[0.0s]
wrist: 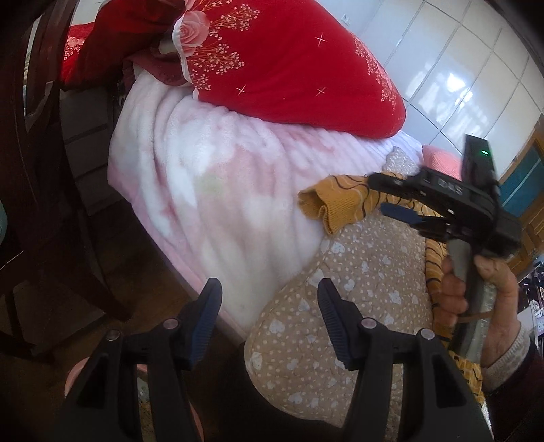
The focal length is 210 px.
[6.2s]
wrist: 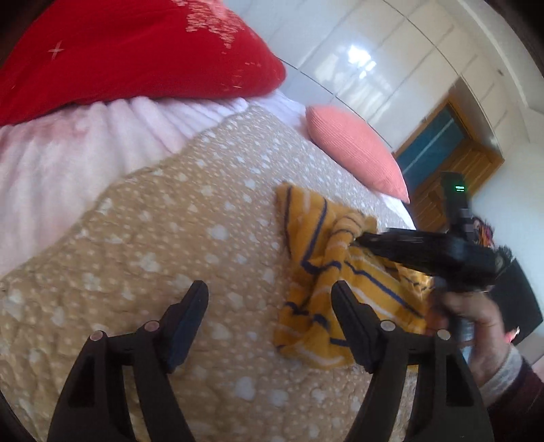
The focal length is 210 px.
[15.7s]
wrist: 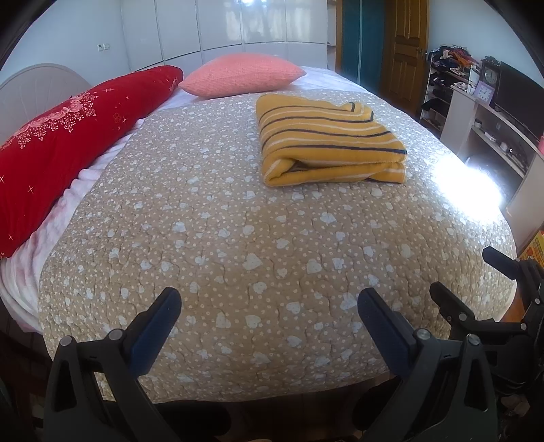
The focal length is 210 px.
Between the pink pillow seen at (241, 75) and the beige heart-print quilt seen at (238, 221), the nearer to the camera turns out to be the beige heart-print quilt.
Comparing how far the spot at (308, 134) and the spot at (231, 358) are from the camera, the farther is the spot at (308, 134).
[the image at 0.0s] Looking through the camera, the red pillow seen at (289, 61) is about 24.5 cm away.
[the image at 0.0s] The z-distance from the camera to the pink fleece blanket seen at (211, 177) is 22.7 cm.
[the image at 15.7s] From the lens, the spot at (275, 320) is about 17.3 cm away.
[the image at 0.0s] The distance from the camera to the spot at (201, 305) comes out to 8.8 cm.
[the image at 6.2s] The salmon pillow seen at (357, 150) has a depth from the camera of 53.3 cm.
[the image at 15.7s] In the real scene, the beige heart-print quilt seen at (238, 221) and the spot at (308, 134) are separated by 14.7 cm, point to point.
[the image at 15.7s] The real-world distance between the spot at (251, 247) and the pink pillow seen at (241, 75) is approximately 62.4 cm.
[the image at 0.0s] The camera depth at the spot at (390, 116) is 41.8 cm.
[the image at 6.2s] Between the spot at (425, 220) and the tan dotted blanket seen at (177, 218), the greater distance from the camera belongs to the spot at (425, 220).
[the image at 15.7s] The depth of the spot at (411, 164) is 31.0 cm.
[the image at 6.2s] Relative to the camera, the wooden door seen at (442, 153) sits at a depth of 243.4 cm.
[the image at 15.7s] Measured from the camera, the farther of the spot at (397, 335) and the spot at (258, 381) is the spot at (258, 381).
